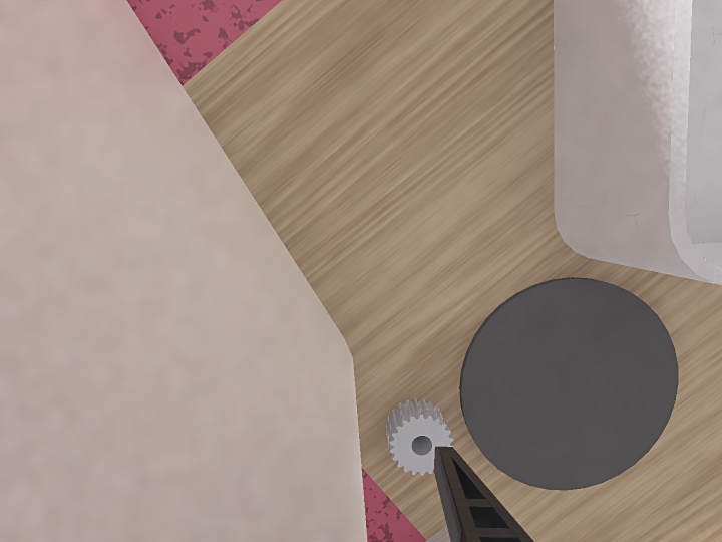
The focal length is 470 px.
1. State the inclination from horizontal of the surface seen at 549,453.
0°
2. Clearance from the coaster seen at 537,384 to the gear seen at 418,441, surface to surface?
0.9 cm
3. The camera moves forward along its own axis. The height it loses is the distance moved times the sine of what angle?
82°
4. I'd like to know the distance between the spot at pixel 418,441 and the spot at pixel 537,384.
6.2 cm
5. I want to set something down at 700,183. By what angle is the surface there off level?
0°
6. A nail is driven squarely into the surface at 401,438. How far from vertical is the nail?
1°
